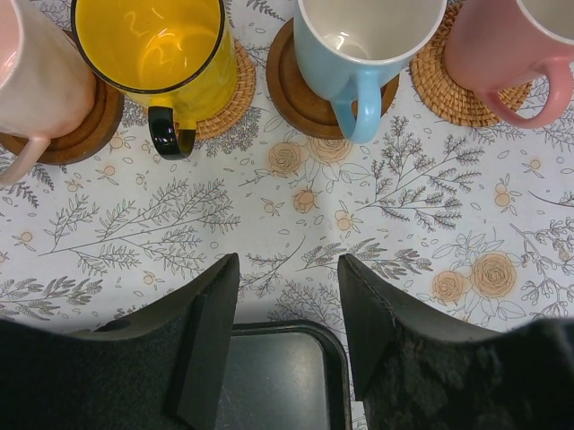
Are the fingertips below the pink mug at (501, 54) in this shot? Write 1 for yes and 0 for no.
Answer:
1.
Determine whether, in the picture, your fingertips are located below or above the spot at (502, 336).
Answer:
In the picture, the fingertips are above the spot at (502, 336).
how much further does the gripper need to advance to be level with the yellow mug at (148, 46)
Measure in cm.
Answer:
19.6 centimeters along the approach axis.
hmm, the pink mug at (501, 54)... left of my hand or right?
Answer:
Right, no doubt.
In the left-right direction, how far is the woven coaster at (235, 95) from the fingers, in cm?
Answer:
From here, 4.5 centimeters left.
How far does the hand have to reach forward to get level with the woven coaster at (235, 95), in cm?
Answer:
Around 17.9 centimeters forward.
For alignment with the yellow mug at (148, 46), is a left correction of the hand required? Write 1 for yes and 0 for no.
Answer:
1
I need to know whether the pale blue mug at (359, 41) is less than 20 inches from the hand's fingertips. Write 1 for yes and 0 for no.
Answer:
1
